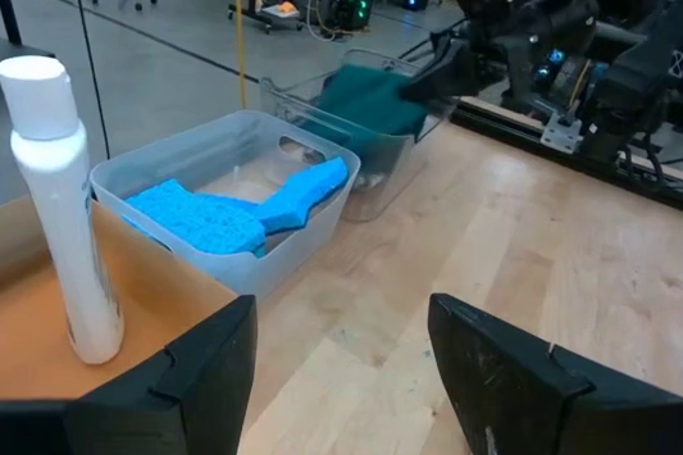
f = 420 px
If the white bottle at 49,139 had to be moved to sit on the centre marker, should it go left or right?
Answer: Right.
If the camera rolled a full turn around its lens axis, which side of the image would the white bottle at 49,139 be on, left or right?
Answer: Left.
